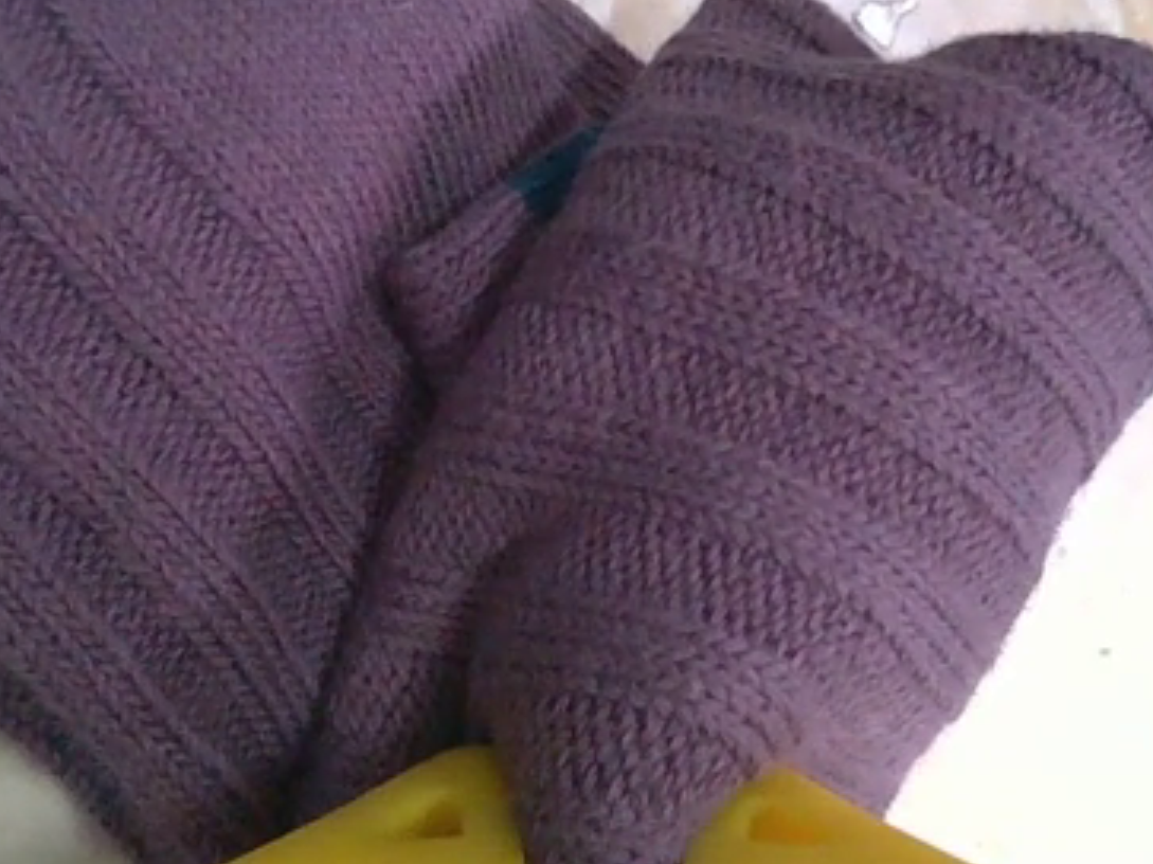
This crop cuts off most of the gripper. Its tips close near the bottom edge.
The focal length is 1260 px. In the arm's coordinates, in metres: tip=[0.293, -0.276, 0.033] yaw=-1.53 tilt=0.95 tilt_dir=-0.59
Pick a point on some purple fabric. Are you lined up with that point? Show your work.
Purple fabric: at (84, 287)
Going straight down, the gripper lands at: (445, 816)
Gap right in the picture ≈ -0.040 m
Gap up in the picture ≈ 0.037 m
Picture right, in the arm's axes = (cos(yaw), sin(yaw)) = (cos(-1.53), sin(-1.53)) = (0.041, -0.999)
Picture up, in the arm's axes = (-sin(yaw), cos(yaw)) = (0.999, 0.041)
Move = gap right × picture right + gap up × picture up = -0.040 × (0.041, -0.999) + 0.037 × (0.999, 0.041) = (0.035, 0.041) m
Goal = tip + move = (0.293, -0.276) + (0.035, 0.041) = (0.328, -0.235) m
Distance to move = √(0.035² + 0.041²) = 0.054 m
Lined up (within 0.02 m)? 0.054 ≥ 0.02, so no
